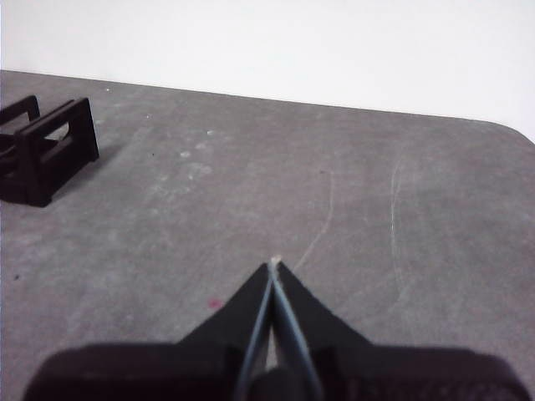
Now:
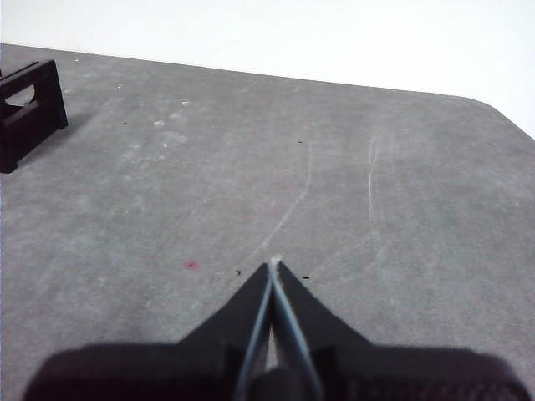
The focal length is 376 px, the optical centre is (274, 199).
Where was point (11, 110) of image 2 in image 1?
[47, 146]
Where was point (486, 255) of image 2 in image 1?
[513, 296]
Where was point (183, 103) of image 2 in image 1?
[208, 132]
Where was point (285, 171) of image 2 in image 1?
[307, 204]
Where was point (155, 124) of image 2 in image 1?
[181, 155]
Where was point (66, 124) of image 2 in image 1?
[97, 157]
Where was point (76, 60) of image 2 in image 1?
[107, 89]
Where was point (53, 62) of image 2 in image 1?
[86, 99]
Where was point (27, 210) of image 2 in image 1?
[60, 246]
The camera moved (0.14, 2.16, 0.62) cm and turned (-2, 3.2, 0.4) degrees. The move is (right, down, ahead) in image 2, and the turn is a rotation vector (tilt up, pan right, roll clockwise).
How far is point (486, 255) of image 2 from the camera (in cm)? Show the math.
Match in image 1: (513, 296)
Lens distortion: small
Corrected for the turn = (513, 296) rotated by (2, -3.2, -0.4) degrees = (483, 278)
Parallax in y = 278 − 255 = 23 px
Pixels from centre = 278 − 199 = 79 px
Depth = (focal length × move down − pixels from centre × move ahead) ÷ parallax = (376 × 2.16 − 79 × 0.62) ÷ 23 = (812.16 − 48.98) ÷ 23 = 763.18 ÷ 23 = 33.2 cm
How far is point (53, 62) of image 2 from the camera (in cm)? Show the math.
Match in image 1: (86, 99)
Lens distortion: small
Corrected for the turn = (86, 99) rotated by (2, -3.2, -0.4) degrees = (56, 83)
Parallax in y = 83 − 62 = 21 px
Pixels from centre = 83 − 199 = -116 px
Depth = (focal length × move down − pixels from centre × move ahead) ÷ parallax = (376 × 2.16 − (-116) × 0.62) ÷ 21 = (812.16 − (-71.92)) ÷ 21 = 884.08 ÷ 21 = 42.1 cm
